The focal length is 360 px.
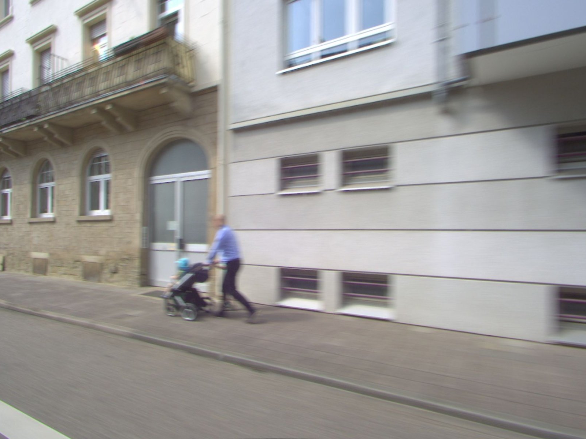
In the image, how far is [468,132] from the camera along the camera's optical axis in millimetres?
5453

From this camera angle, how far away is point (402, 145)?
5895 millimetres

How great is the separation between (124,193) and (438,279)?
310 inches

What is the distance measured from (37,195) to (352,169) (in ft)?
37.5

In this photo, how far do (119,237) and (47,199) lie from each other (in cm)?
513

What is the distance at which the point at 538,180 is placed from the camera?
5035 mm

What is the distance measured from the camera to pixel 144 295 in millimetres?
8025

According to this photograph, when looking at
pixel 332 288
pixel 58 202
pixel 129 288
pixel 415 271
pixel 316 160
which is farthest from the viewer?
pixel 58 202

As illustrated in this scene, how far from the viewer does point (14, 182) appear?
12.6 metres

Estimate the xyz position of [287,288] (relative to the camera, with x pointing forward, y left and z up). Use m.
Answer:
(7.05, 0.10, -1.30)

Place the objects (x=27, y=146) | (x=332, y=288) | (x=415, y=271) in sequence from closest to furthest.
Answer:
(x=415, y=271) → (x=332, y=288) → (x=27, y=146)

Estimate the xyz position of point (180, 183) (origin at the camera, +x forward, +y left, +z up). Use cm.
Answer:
(866, 275, 86)

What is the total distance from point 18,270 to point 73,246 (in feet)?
12.0

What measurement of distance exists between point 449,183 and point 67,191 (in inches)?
423

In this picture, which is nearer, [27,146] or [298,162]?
[298,162]

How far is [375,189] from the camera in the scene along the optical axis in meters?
6.06

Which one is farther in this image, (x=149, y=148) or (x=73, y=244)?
(x=73, y=244)

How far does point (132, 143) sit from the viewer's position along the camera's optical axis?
929 centimetres

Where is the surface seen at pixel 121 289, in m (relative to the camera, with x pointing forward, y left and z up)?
(8.84, 4.33, -1.70)

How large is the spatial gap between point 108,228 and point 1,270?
657 centimetres

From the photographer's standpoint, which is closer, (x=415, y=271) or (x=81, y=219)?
(x=415, y=271)

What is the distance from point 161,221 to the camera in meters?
9.02

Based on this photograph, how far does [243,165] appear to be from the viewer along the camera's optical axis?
7470 mm
